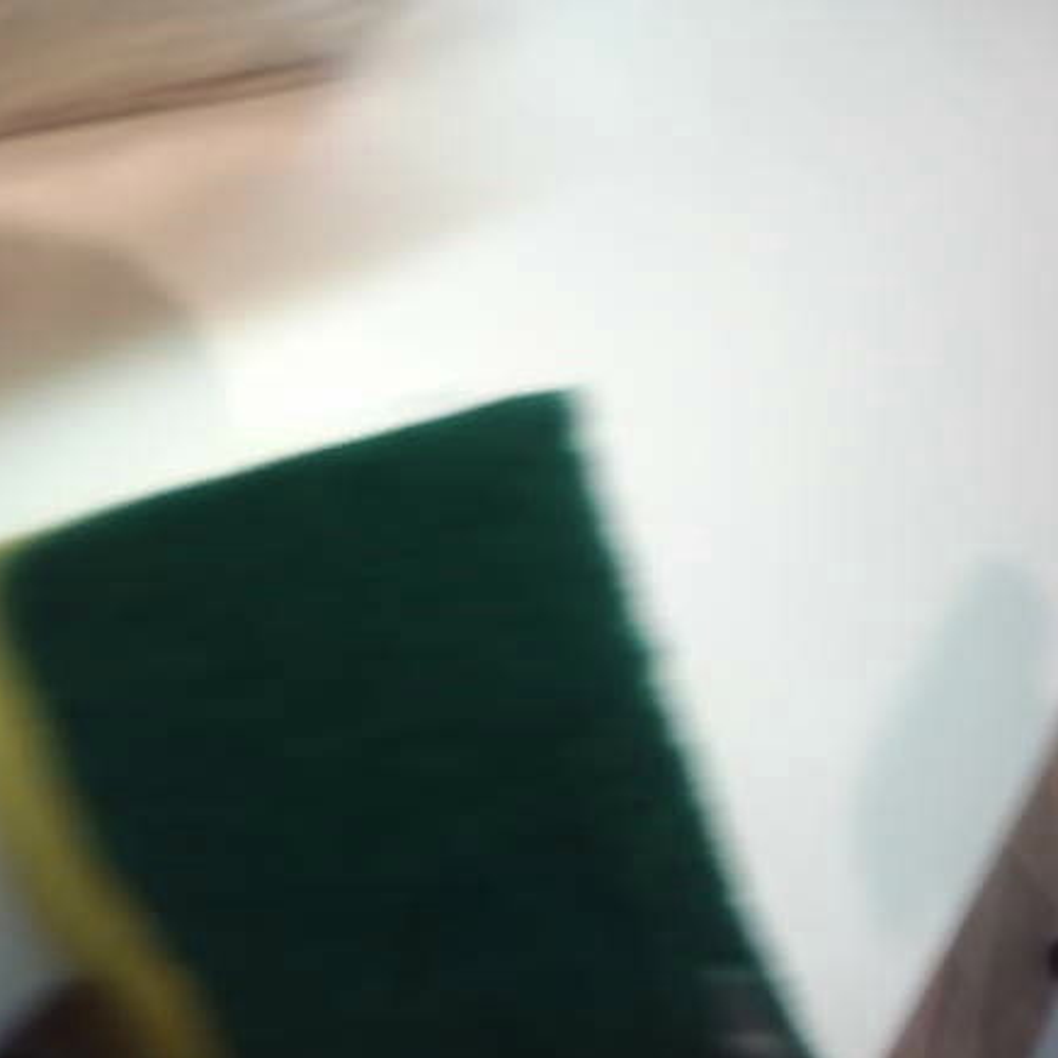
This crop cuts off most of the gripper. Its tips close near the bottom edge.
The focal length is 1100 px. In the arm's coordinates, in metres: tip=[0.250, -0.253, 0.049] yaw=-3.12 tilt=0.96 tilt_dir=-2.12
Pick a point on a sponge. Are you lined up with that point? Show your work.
Sponge: at (382, 801)
Where the gripper would land if lowered vertically: (391, 1026)
Error right in the image ≈ -0.004 m
Error up in the image ≈ 0.019 m
Image right, in the arm's axes = (cos(yaw), sin(yaw)) = (cos(-3.12), sin(-3.12)) = (-1.000, -0.022)
Image up, in the arm's axes = (-sin(yaw), cos(yaw)) = (0.022, -1.000)
Move = error right × image right + error up × image up = -0.004 × (-1.000, -0.022) + 0.019 × (0.022, -1.000) = (0.004, -0.019) m
Target = tip + move = (0.250, -0.253) + (0.004, -0.019) = (0.254, -0.272) m
Length of the move = √(0.004² + (-0.019)²) = 0.019 m
Lined up (within 0.02 m)? 0.019 < 0.02, so yes
